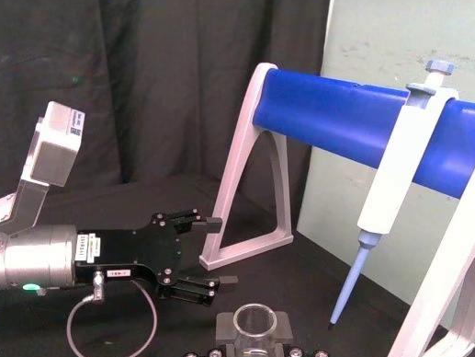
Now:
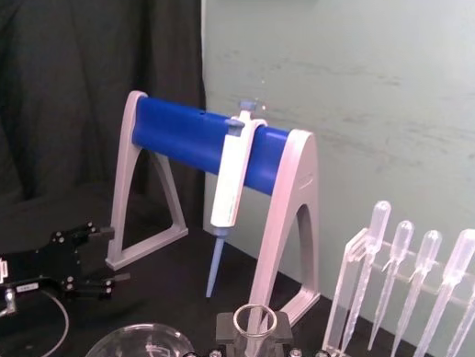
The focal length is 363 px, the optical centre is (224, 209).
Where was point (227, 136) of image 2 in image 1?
[405, 108]
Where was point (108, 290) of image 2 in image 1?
[211, 292]
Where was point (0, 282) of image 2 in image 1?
[90, 261]
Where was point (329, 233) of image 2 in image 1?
hidden
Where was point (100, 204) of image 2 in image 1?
[196, 197]
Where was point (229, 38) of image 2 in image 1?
[360, 27]
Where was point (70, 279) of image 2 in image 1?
[168, 271]
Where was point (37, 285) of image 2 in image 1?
[129, 272]
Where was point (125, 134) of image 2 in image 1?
[246, 113]
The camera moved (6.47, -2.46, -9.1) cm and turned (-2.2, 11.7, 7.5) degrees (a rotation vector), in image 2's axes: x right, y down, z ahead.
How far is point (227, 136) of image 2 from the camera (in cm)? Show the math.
In image 1: (405, 108)
Lens distortion: small
Corrected for the turn = (405, 108) rotated by (2.2, -11.7, -7.5) degrees = (307, 84)
Disparity in x = 307 - 227 = 80 px
Pixels from centre = 307 - 224 = 83 px
Depth = (focal length · move right - pixels from centre · move ahead) / disparity = (363 · 6.47 - 83 · (-9.1)) / 80 = (2348.61 - (-755.3)) / 80 = 3103.91 / 80 = 38.8 cm
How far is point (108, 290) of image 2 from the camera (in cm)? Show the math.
In image 1: (211, 292)
Lens distortion: small
Corrected for the turn = (211, 292) rotated by (2.2, -11.7, -7.5) degrees = (146, 285)
Disparity in x = 146 - 108 = 38 px
Pixels from centre = 146 - 224 = -78 px
Depth = (focal length · move right - pixels from centre · move ahead) / disparity = (363 · 6.47 - (-78) · (-9.1)) / 38 = (2348.61 - 709.8) / 38 = 1638.81 / 38 = 43.1 cm
